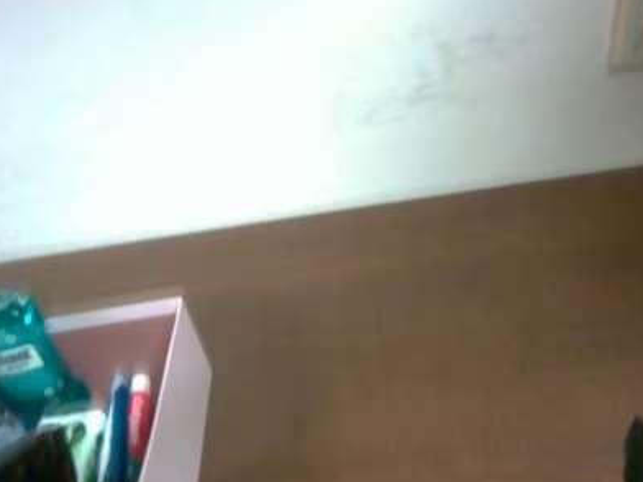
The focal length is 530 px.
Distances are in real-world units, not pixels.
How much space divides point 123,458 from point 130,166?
381mm

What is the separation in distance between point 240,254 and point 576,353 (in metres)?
0.39

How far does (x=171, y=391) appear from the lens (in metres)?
0.37

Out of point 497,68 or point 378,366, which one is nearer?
point 378,366

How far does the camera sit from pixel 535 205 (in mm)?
641

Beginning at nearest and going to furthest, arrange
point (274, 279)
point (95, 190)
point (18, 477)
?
point (18, 477)
point (274, 279)
point (95, 190)

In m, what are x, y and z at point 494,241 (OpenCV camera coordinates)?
(0.194, 0.001, 0.593)

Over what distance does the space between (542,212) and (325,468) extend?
1.333ft

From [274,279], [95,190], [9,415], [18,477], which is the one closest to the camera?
[18,477]

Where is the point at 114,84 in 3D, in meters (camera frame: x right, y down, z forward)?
(-0.236, -0.178, 0.614)

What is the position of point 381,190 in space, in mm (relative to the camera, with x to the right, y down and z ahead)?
(78, -65, 694)

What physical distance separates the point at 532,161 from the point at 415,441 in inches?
16.71

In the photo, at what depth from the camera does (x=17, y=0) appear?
0.56 metres

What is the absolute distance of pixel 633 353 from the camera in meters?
0.43

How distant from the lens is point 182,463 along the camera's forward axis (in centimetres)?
37.3

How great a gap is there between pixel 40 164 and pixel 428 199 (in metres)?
0.49

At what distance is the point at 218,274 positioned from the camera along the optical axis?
627 millimetres

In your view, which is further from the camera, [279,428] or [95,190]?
[95,190]

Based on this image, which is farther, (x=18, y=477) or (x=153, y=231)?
(x=153, y=231)

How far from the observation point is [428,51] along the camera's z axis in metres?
0.60

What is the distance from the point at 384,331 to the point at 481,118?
30.4cm

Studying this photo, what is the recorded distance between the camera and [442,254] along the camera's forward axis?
0.59 metres

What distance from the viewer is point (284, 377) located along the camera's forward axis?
0.47 metres
